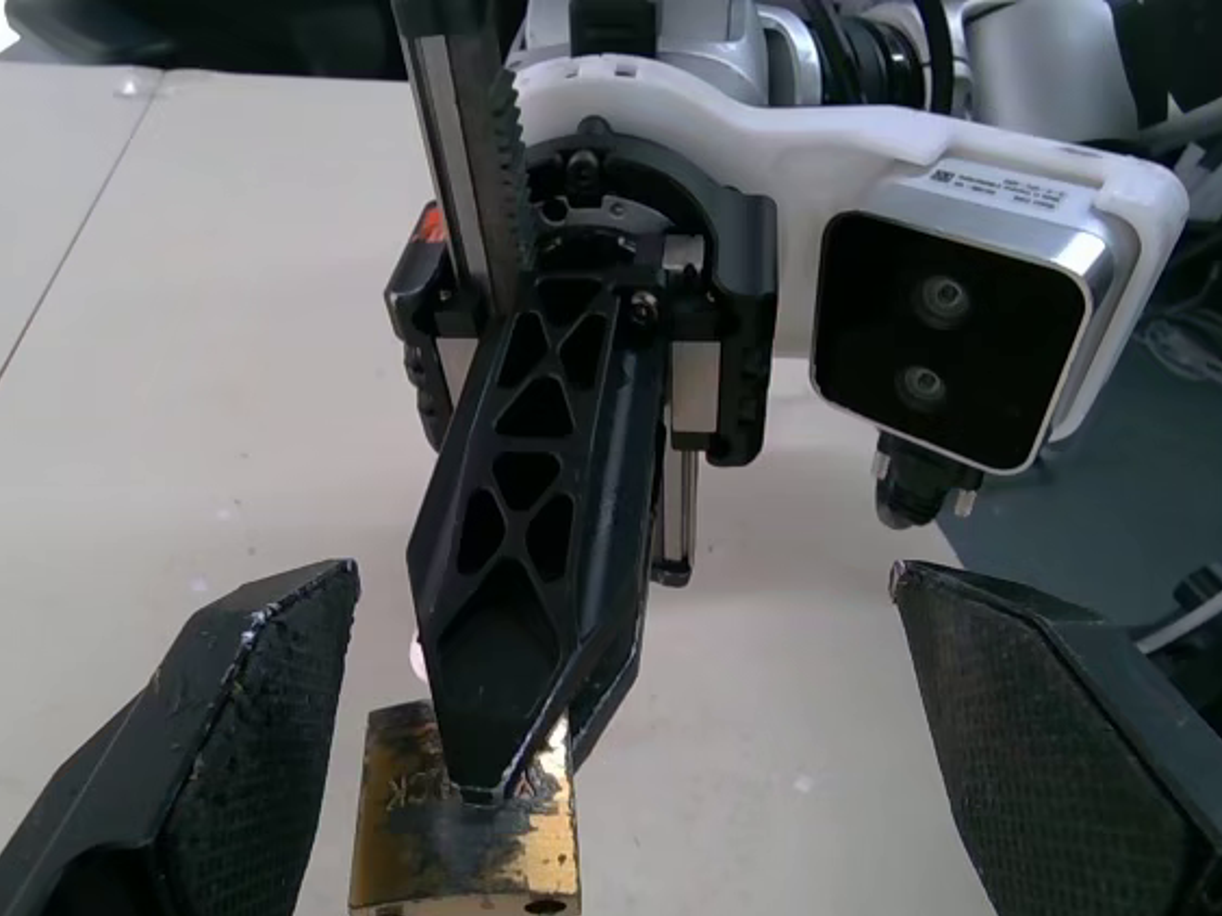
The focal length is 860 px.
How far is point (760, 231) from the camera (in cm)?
12.9
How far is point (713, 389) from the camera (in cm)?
13.7
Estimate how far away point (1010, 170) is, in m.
0.130
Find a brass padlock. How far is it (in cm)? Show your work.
Location: (443, 862)
Edges: (359, 816), (574, 816)
Apparent size = 574 - 359 = 215 px
Physical size ≈ 2.4 cm
Depth = focal length · physical size / apparent size = 860 · 2.4 / 215 = 9.6 cm
